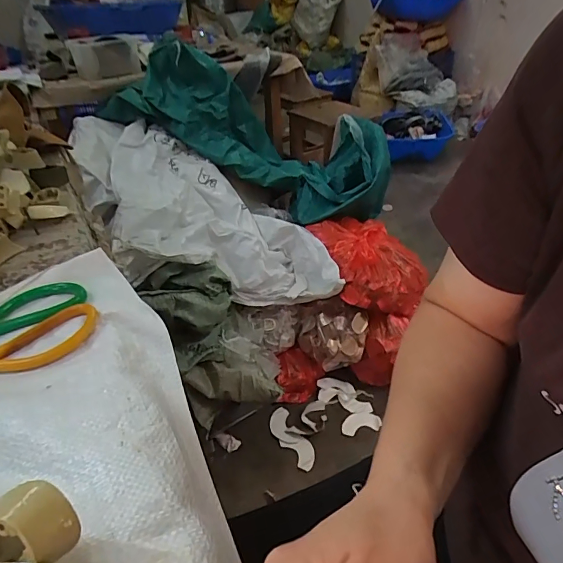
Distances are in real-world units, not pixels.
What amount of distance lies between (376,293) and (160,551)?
0.959 meters

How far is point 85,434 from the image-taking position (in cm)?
28.4

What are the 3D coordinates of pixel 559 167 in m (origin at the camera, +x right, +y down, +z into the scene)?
(0.138, -0.057, 0.211)

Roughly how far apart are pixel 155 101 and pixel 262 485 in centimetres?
103.5

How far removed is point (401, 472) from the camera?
0.711 feet

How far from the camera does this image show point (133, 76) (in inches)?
49.56

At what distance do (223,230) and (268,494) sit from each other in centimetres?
62.5

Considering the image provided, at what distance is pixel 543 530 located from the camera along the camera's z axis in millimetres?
225

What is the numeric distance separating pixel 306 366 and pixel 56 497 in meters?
0.972

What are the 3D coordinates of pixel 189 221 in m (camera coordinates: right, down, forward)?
(-0.235, -0.154, 1.076)

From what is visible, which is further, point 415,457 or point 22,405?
point 22,405

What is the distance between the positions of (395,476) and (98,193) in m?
0.979

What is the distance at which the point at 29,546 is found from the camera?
18.8 centimetres

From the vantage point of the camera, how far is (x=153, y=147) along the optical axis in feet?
3.631

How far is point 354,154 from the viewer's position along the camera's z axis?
4.692ft

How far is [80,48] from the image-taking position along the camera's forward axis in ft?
3.837

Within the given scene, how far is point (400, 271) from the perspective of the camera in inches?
45.94

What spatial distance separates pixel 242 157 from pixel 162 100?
0.897ft

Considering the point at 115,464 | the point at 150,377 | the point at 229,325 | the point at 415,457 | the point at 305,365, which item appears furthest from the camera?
the point at 305,365

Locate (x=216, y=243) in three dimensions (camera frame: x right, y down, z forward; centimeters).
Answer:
(-15.6, -9.1, 101.9)

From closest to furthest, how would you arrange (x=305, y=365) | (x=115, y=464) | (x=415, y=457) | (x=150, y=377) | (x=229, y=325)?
(x=415, y=457), (x=115, y=464), (x=150, y=377), (x=229, y=325), (x=305, y=365)

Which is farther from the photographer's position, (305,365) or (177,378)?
(305,365)
